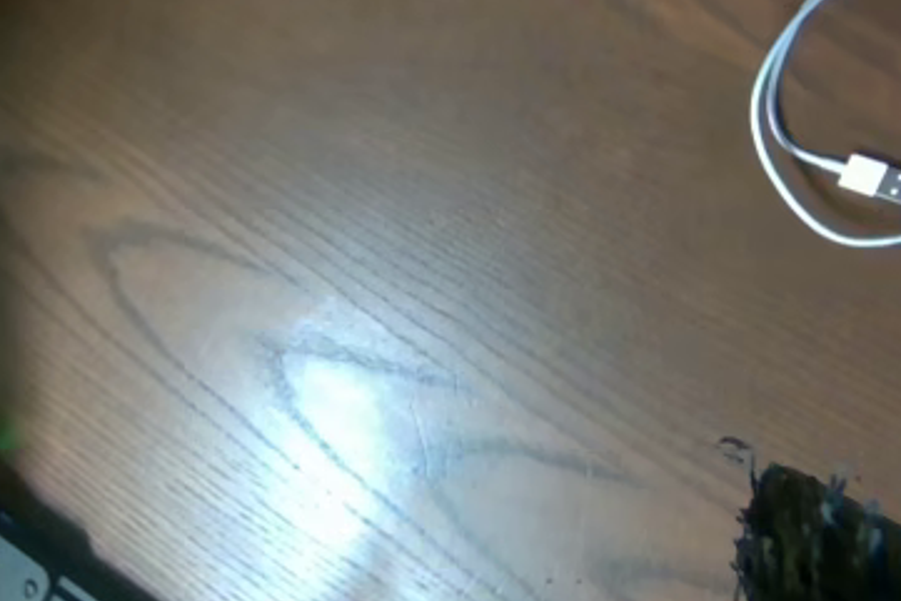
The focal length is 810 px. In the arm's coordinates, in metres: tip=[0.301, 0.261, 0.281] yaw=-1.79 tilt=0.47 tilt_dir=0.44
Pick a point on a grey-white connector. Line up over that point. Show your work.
Grey-white connector: pixel (884, 183)
Where the gripper would land: (531, 295)
Offset right in the picture ≈ 0.137 m
Offset up in the picture ≈ 0.051 m
Picture right, in the arm's axes = (cos(yaw), sin(yaw)) = (cos(-1.79), sin(-1.79)) = (-0.217, -0.976)
Picture up, in the arm's axes = (-sin(yaw), cos(yaw)) = (0.976, -0.217)
Move = offset right × picture right + offset up × picture up = 0.137 × (-0.217, -0.976) + 0.051 × (0.976, -0.217) = (0.020, -0.145) m
Goal = tip + move = (0.301, 0.261) + (0.020, -0.145) = (0.321, 0.116) m
Length of the move = √(0.020² + (-0.145)²) = 0.146 m
Already lined up (within 0.02 m)? 0.146 ≥ 0.02, so no
